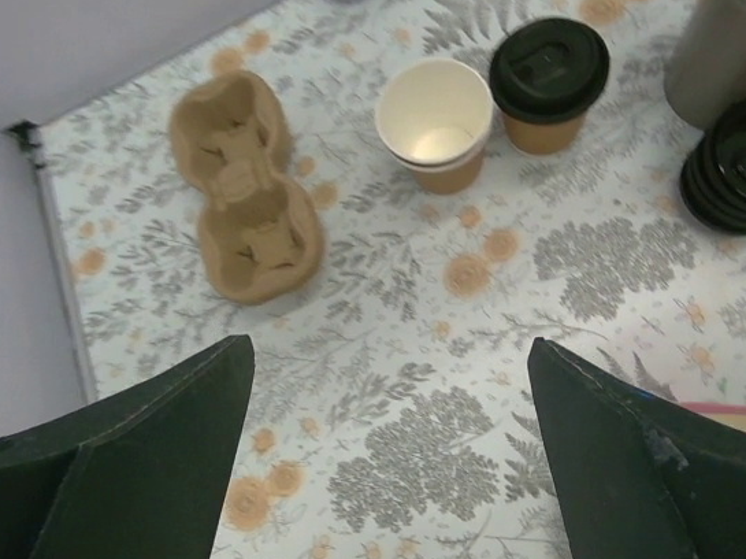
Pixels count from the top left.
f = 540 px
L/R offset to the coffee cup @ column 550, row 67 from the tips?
113 mm to the right.
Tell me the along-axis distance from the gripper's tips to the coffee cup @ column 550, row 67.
291 mm.
